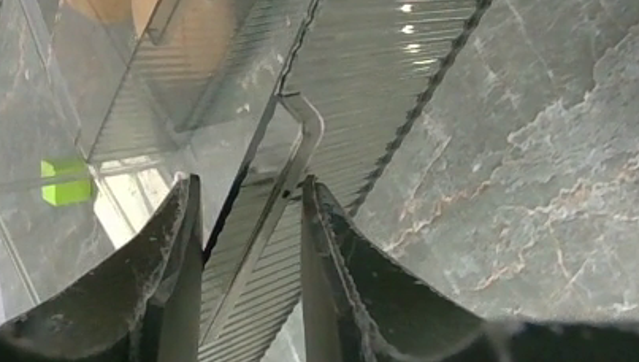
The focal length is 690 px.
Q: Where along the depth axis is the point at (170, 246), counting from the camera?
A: around 0.103 m
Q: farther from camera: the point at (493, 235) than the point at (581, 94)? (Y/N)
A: Y
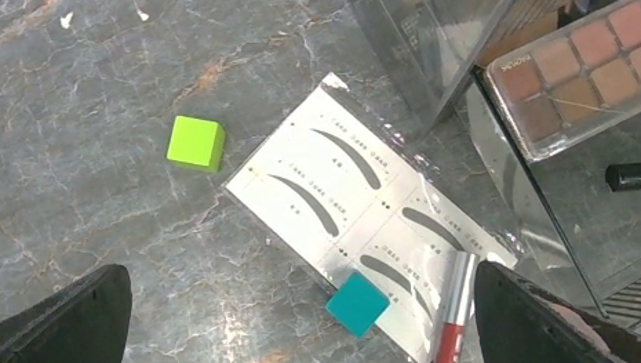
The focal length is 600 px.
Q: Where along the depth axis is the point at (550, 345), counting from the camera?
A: around 0.102 m
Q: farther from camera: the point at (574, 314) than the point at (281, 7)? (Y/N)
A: N
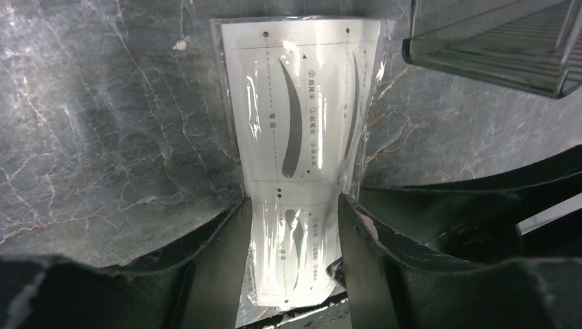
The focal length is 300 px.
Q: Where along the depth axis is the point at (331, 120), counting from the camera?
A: around 0.140 m
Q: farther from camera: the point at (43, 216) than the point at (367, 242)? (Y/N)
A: Y
